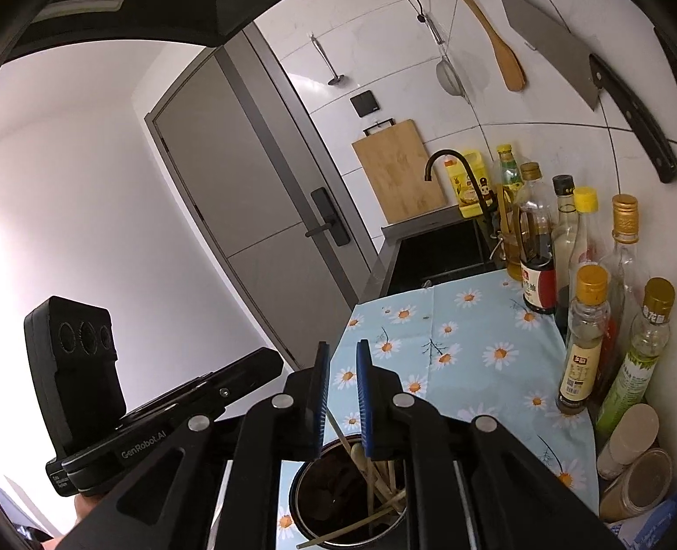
**Question:** How far away does point (x=164, y=147) sit from the point where this was shot?
(A) 32 in (B) 49 in (C) 21 in
**Answer:** B

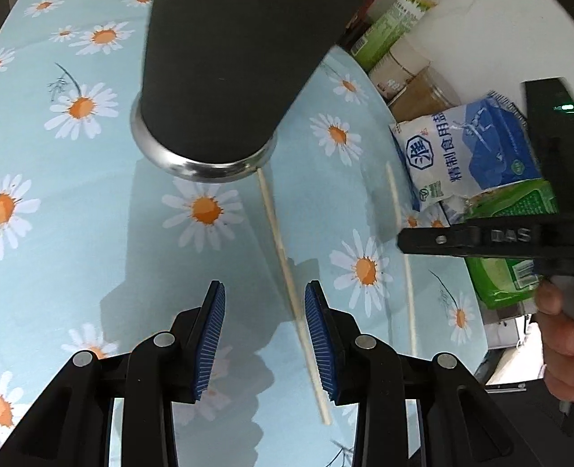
**Question:** How far away does point (x=141, y=161) sit from the point where this was shot?
(A) 4 in (B) 7 in (C) 11 in
**Answer:** B

